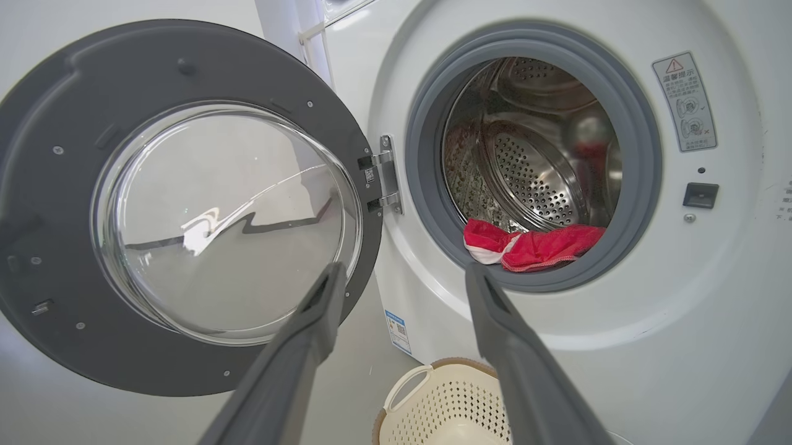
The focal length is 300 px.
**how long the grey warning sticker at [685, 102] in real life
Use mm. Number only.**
82

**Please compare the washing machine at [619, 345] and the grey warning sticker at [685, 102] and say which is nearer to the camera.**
grey warning sticker

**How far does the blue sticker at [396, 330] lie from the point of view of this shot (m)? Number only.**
0.693

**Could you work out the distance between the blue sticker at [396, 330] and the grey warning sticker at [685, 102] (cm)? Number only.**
62.2

